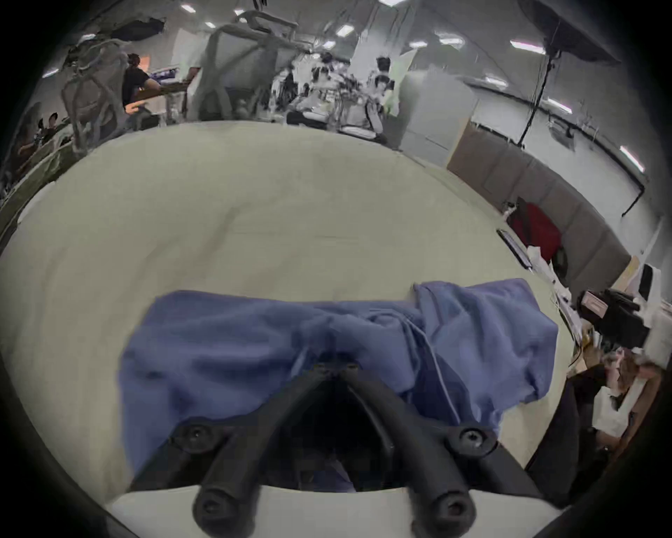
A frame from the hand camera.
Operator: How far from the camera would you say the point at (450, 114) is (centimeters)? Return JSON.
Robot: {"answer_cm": 207.5}
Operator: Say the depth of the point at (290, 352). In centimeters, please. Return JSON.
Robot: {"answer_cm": 10.6}
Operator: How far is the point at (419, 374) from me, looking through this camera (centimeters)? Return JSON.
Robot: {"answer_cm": 10.9}
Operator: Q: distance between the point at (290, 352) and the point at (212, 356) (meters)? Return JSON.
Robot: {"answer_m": 0.046}
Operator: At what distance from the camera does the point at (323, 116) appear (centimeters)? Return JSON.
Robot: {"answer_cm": 275.6}
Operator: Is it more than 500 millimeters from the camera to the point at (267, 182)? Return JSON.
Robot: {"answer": false}
